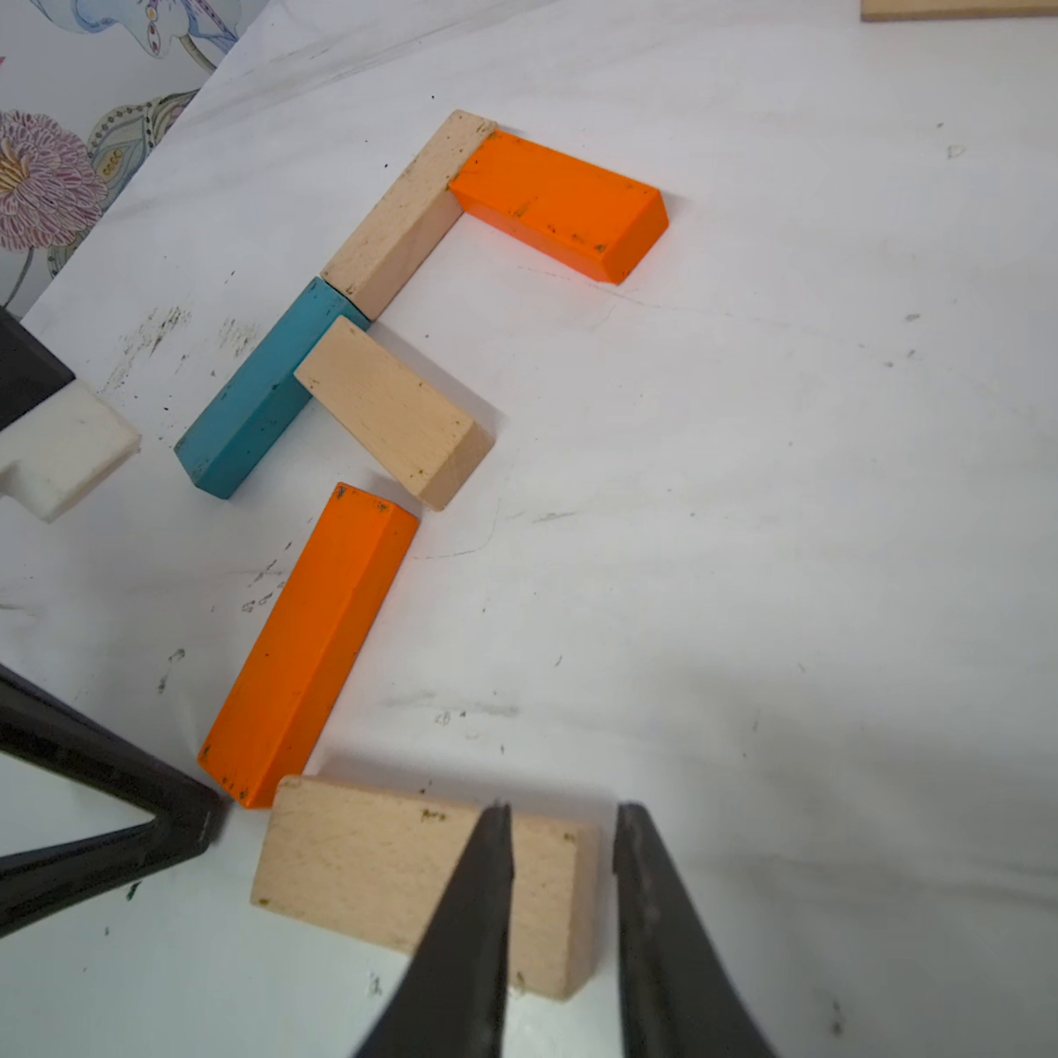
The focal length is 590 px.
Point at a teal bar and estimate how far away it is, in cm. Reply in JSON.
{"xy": [265, 394], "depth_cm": 22.6}
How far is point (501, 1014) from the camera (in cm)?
8.8
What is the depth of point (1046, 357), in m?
0.136
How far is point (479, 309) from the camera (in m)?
0.219
